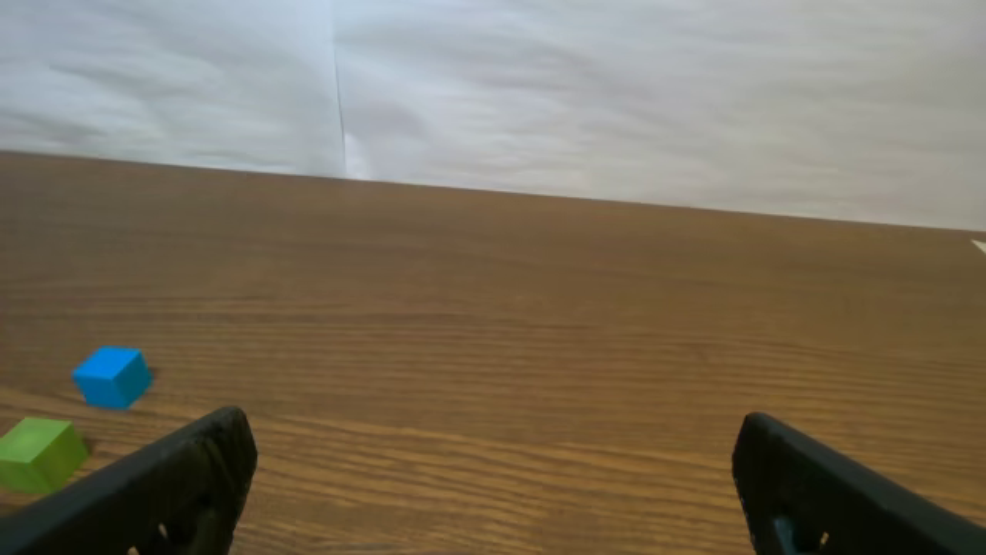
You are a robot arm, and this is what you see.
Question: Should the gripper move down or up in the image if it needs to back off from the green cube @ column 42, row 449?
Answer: Up

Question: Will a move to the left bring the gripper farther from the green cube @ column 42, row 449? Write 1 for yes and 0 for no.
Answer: 0

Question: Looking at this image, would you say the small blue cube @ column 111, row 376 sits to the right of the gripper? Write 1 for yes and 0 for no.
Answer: 0

